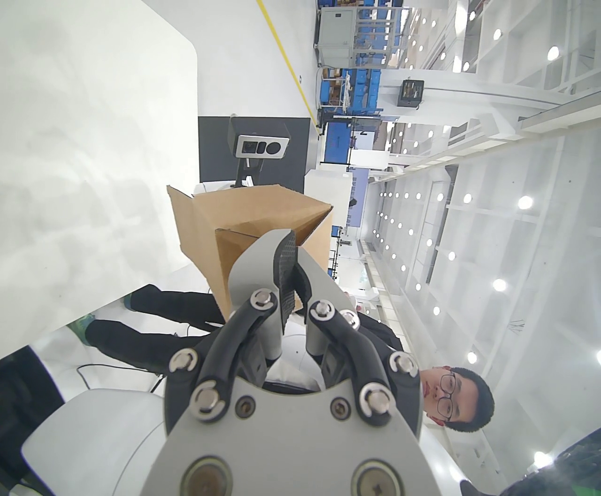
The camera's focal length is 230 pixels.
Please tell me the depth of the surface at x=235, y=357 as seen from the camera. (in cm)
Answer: ~7.2cm.
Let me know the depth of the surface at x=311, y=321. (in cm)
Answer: ~8.4cm.
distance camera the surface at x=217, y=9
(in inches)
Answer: ~60.9in.
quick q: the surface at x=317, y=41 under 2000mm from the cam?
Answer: Nope.
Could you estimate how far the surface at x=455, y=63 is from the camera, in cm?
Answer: ~486.5cm.
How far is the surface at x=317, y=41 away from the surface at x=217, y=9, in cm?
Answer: ~428.9cm.
